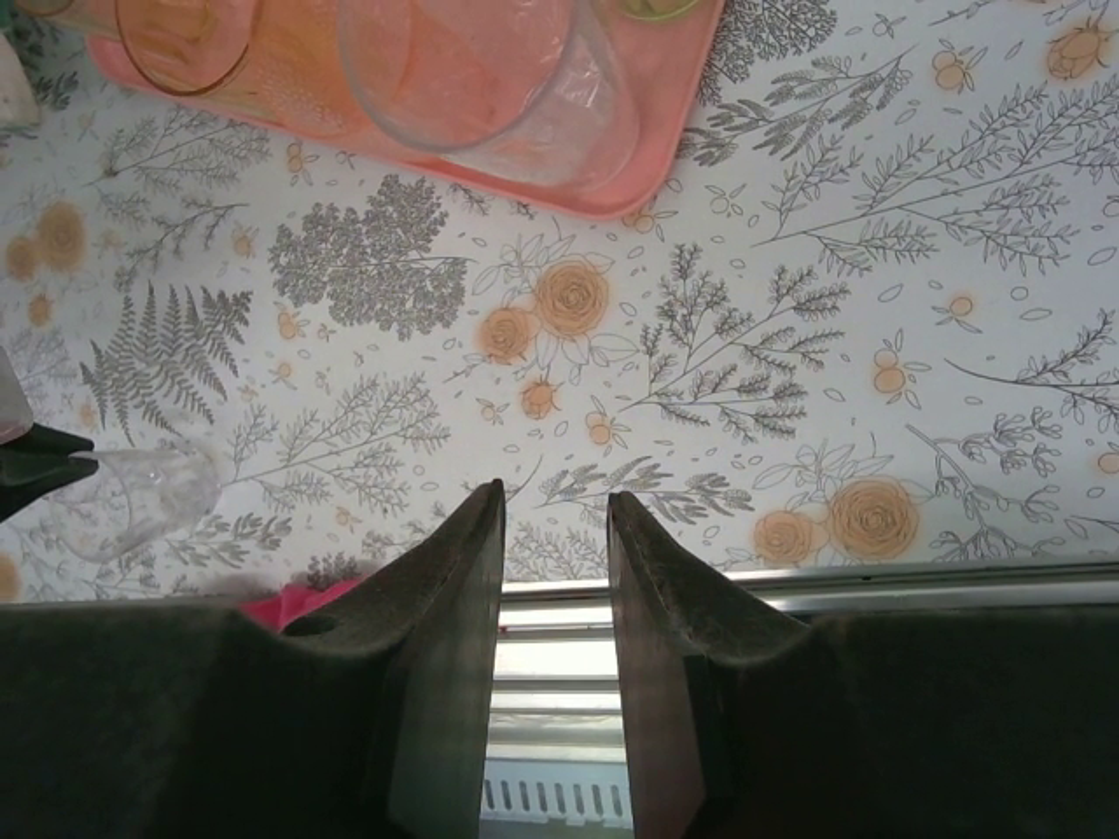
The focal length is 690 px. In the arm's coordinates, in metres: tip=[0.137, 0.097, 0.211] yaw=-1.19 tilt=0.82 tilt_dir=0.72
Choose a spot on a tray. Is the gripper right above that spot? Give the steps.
Tray: pixel (595, 198)
Going straight down, the gripper lands at: (699, 413)
Error right in the picture ≈ -0.054 m
Error up in the picture ≈ 0.105 m
Picture right, in the arm's axes = (cos(yaw), sin(yaw)) = (cos(-1.19), sin(-1.19)) = (0.372, -0.928)
Picture up, in the arm's axes = (-sin(yaw), cos(yaw)) = (0.928, 0.372)
Move = error right * picture right + error up * picture up = -0.054 * (0.372, -0.928) + 0.105 * (0.928, 0.372) = (0.077, 0.089) m
New position = tip + move = (0.137, 0.097) + (0.077, 0.089) = (0.214, 0.186) m
Distance to move = sqrt(0.077^2 + 0.089^2) = 0.118 m
Lined up (within 0.02 m)? 0.118 >= 0.02, so no
